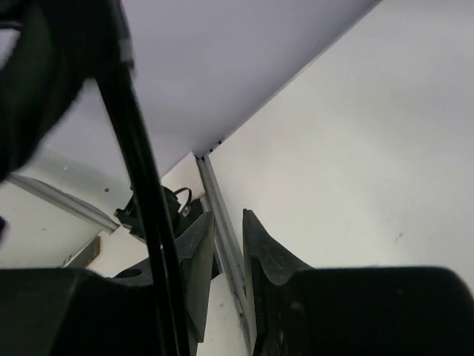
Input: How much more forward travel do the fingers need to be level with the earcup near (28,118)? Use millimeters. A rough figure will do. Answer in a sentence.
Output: The earcup near (28,118) lies ahead of the gripper tips, along the gripper axis, by 6 mm.
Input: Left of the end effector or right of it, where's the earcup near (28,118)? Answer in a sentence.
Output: Aligning the TCP with the earcup near (28,118) requires a shift to the left.
